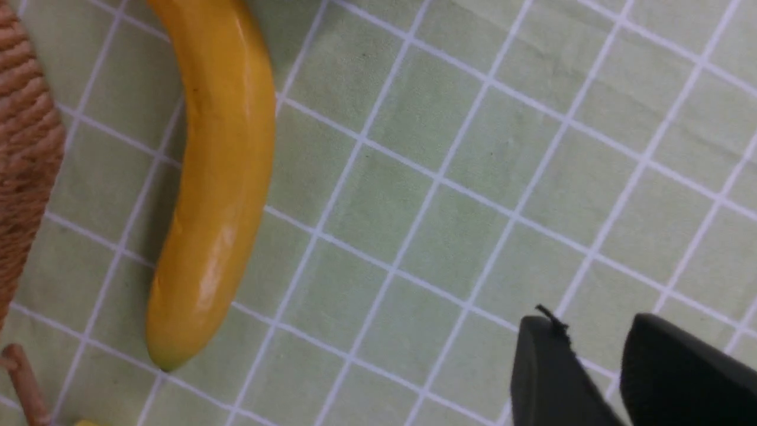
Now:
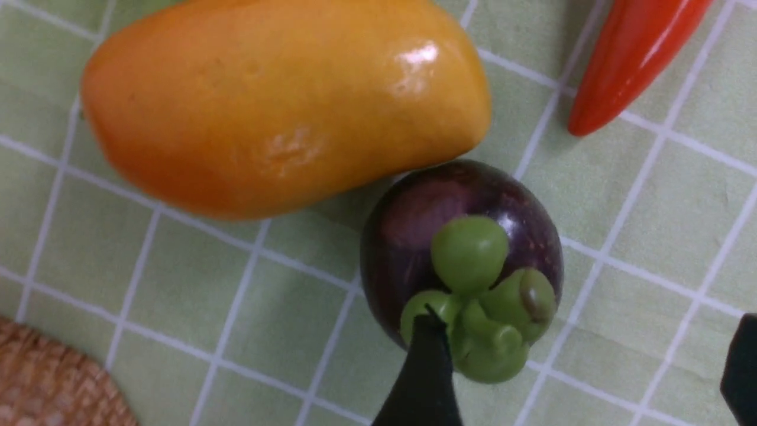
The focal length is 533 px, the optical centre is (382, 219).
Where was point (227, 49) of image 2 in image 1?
out of view
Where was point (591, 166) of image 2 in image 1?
out of view
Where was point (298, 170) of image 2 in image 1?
out of view
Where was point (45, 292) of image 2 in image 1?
out of view
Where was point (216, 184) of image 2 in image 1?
out of view
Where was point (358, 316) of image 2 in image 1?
out of view
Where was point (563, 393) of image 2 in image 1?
[431, 67]
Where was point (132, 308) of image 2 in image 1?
out of view
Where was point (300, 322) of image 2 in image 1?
out of view
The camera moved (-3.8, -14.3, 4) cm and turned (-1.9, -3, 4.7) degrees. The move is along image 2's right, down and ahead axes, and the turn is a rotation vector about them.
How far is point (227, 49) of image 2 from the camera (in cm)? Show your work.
In image 1: out of view, so can't triangulate
Estimated depth ≈ 13.1 cm
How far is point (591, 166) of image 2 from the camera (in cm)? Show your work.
In image 1: out of view, so can't triangulate
Estimated depth ≈ 18.9 cm
